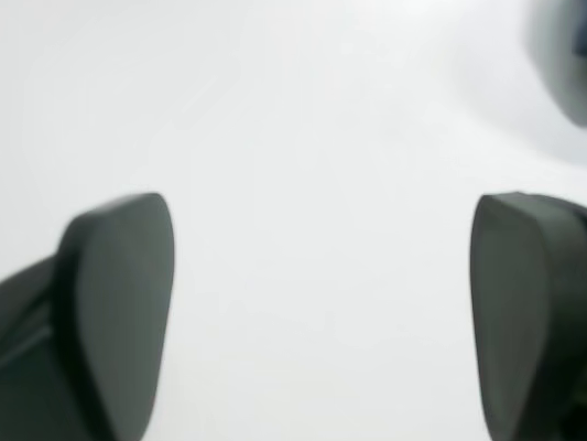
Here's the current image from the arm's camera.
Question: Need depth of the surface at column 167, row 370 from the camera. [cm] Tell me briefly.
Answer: Around 21 cm.

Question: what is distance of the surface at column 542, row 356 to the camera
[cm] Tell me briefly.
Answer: Depth: 8 cm.

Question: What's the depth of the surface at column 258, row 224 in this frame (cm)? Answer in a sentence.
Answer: I'd estimate 24 cm.

